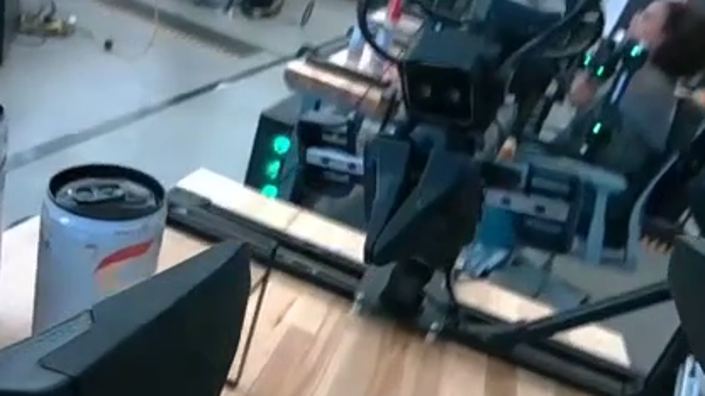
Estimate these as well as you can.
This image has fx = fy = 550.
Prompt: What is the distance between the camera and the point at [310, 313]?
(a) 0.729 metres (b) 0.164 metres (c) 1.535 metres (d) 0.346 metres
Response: (a) 0.729 metres

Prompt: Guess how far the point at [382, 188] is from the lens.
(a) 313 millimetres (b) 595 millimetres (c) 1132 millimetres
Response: (a) 313 millimetres

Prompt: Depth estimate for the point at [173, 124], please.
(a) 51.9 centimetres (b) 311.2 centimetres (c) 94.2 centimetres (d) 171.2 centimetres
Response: (b) 311.2 centimetres

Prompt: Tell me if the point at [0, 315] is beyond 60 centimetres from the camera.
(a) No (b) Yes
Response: (a) No

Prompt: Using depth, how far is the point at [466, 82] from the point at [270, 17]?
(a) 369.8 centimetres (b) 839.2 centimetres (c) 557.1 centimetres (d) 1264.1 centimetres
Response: (c) 557.1 centimetres

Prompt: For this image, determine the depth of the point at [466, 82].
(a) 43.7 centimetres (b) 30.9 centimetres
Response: (b) 30.9 centimetres

